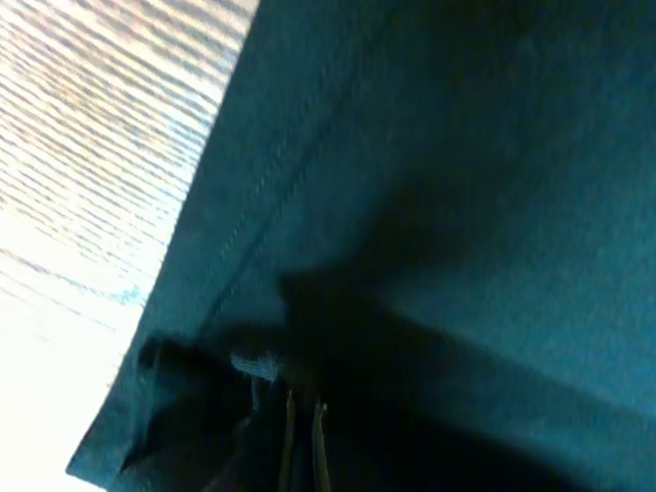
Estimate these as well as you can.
Along the optical axis, pixel (407,250) lies beyond pixel (569,114) by 0.8 inches.
The camera sees pixel (569,84) at a depth of 3.0 inches.
The estimated depth of pixel (395,88) from the camera is 3.2 inches.
The camera's distance to pixel (77,398) is greater than its distance to pixel (323,242) by 2.4 inches.
